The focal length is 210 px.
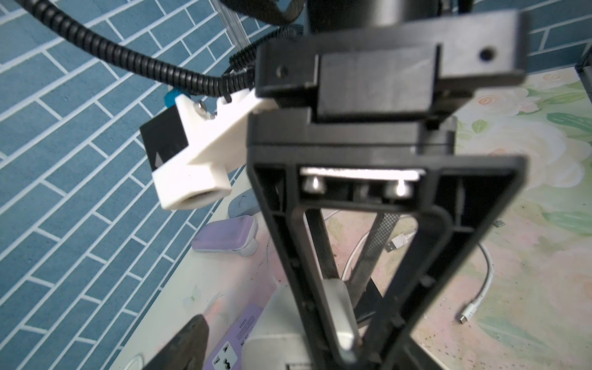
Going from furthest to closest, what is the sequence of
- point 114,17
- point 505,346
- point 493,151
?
point 114,17
point 493,151
point 505,346

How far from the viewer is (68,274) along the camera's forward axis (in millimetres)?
373

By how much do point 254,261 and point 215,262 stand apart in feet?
0.359

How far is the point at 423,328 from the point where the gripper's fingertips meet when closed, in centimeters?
23.5

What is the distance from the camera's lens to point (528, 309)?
218 mm

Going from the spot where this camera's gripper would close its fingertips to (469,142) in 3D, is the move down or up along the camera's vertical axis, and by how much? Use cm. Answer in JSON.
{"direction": "up", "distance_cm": 14.3}

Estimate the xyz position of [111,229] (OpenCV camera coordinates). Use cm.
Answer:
(-36.0, 5.9, 41.8)

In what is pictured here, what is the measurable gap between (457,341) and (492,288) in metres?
0.072

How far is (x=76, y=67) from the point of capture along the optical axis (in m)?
0.366

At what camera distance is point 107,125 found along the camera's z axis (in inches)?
15.93

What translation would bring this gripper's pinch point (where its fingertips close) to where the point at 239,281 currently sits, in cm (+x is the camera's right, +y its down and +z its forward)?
(-9.7, 10.0, 30.6)

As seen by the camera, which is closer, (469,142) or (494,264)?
(494,264)

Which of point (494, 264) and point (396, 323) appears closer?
point (396, 323)

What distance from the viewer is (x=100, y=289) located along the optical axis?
0.408 m

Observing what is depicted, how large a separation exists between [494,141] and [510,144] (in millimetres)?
20

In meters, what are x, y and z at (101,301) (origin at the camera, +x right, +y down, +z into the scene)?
(-0.373, 0.191, 0.411)

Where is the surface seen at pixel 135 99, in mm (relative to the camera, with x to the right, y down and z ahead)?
(-326, -196, 438)

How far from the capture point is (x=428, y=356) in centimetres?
6.6

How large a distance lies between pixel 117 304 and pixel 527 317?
2.134 feet

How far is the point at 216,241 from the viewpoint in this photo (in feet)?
1.449

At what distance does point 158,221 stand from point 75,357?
26.6 cm

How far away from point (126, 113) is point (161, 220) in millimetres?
227

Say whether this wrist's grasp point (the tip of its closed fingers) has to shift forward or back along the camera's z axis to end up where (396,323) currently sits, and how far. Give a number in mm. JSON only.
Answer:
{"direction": "back", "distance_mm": 31}

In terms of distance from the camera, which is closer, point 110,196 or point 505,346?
point 505,346

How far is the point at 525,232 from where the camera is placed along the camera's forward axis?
25.9 cm

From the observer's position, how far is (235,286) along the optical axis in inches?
15.72

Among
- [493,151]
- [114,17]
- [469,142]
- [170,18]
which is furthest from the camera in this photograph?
[170,18]
